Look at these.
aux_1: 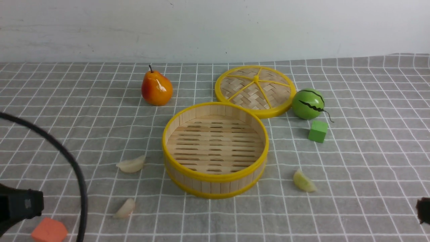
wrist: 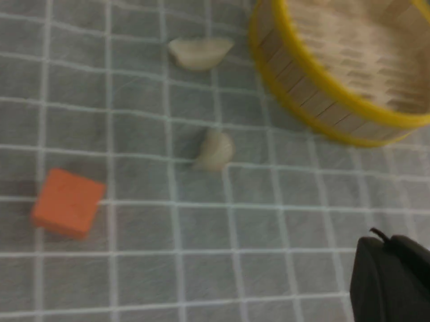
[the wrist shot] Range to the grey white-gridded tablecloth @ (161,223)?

0.320m

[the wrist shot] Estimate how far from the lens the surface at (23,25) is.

0.340m

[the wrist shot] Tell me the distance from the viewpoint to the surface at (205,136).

0.365m

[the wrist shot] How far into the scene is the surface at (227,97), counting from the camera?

0.390m

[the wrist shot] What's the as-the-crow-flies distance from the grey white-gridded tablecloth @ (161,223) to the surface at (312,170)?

0.162m

